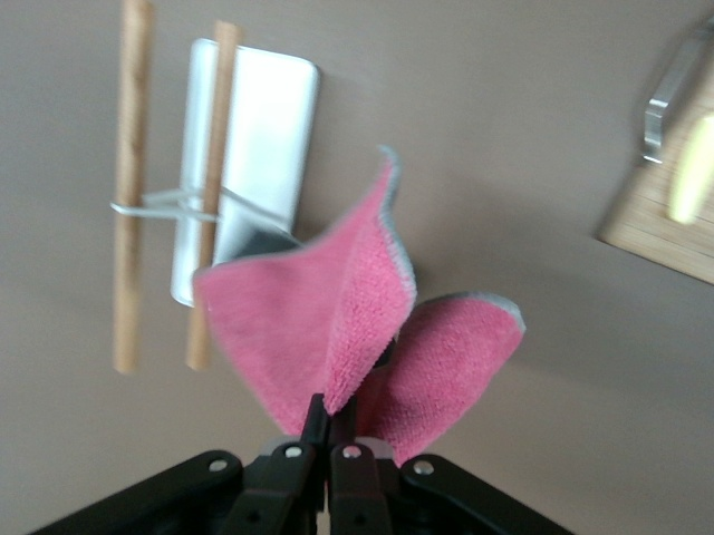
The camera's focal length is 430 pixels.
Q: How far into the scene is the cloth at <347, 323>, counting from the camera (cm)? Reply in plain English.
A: From where the picture was taken, the cloth at <347, 323> is about 15.5 cm away.
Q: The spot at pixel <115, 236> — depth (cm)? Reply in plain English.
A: The camera sees the spot at pixel <115, 236> at a depth of 43.2 cm.
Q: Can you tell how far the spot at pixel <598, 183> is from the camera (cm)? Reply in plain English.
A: The spot at pixel <598, 183> has a depth from the camera of 33.4 cm.
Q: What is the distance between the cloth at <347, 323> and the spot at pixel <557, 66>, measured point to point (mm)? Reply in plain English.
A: The distance from the cloth at <347, 323> to the spot at pixel <557, 66> is 280 mm.
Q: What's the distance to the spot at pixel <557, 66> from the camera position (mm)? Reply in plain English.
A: Measured from the camera, the spot at pixel <557, 66> is 318 mm away.
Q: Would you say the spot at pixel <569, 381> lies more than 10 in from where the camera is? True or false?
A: True
